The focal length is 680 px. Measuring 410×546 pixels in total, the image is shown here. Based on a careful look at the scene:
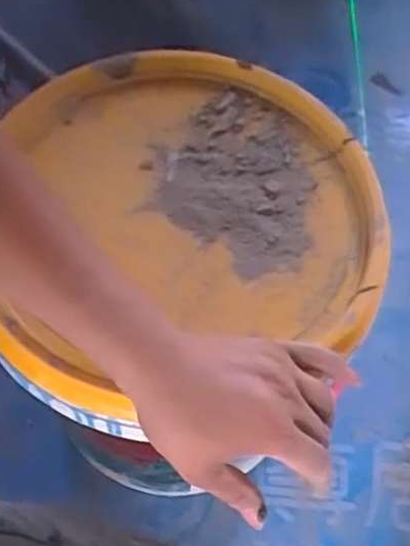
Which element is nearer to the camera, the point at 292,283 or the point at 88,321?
the point at 88,321

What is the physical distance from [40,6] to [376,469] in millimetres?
749

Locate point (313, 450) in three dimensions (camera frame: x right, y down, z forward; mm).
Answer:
(66, 109, 408)

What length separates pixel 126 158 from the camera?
0.524 meters

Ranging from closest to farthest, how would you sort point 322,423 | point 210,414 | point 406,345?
point 210,414 → point 322,423 → point 406,345

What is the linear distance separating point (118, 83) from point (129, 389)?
10.41 inches

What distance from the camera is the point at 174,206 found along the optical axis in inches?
19.85

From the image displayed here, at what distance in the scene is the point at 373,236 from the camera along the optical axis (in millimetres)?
490

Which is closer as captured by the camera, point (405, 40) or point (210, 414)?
point (210, 414)

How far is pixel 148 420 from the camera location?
15.42 inches

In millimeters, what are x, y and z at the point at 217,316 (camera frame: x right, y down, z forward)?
(9, 30, 475)

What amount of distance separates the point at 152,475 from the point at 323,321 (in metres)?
0.252

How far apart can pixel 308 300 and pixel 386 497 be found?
359 millimetres

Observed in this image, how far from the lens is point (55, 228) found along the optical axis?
0.384 metres

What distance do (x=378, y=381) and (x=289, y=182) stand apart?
34.6 centimetres

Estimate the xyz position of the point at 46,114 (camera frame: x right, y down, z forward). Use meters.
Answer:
(-0.119, -0.119, 0.528)

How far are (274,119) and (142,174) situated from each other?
11.4 cm

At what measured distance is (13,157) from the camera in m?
0.391

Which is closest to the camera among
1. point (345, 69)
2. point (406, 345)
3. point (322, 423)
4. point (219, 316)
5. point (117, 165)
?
point (322, 423)

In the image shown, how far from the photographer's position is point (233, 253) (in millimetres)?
495

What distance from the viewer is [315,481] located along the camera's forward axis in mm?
414

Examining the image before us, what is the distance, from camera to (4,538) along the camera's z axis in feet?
1.431

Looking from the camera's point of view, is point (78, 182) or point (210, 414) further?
point (78, 182)
